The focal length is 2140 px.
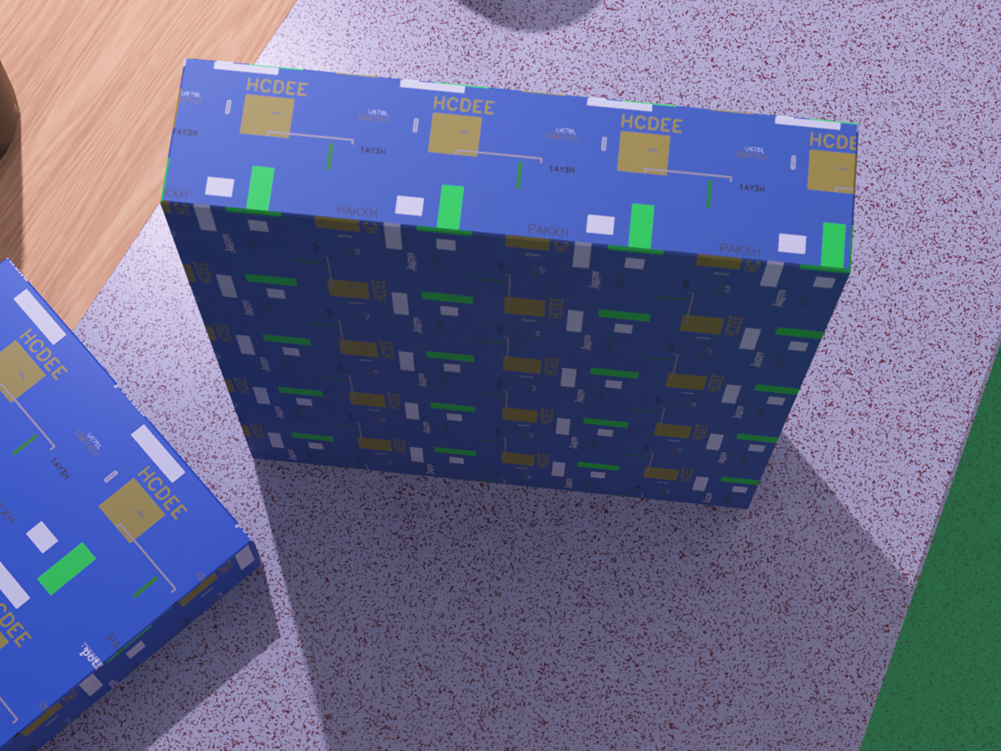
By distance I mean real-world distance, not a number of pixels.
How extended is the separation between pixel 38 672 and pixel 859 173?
1.423ft

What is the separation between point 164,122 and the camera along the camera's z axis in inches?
39.59

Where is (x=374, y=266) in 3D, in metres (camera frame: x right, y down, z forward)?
(-0.042, -0.036, 0.716)

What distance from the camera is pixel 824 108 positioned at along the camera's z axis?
39.77 inches

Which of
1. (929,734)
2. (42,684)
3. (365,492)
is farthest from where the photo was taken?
(929,734)

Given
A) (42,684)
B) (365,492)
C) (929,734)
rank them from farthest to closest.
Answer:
(929,734) → (365,492) → (42,684)

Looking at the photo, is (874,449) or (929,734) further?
(929,734)

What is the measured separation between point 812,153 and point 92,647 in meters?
0.38

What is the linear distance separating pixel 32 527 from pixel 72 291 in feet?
0.42

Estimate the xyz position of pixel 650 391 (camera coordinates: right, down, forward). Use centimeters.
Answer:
(5.6, 0.6, 80.8)

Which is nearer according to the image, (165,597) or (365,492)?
(165,597)

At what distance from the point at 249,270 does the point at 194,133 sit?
6.1 cm

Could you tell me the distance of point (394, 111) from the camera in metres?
0.69

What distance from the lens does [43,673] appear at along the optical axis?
879mm

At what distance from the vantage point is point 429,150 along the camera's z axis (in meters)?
0.69

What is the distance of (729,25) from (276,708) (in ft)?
1.27

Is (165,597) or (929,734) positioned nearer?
(165,597)

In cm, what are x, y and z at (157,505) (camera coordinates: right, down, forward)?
(-14.4, 5.5, 90.3)

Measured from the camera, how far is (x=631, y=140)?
690mm

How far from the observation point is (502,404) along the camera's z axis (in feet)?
2.76

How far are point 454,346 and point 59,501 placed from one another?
216 millimetres

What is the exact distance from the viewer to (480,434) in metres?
0.88

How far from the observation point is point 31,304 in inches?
36.67
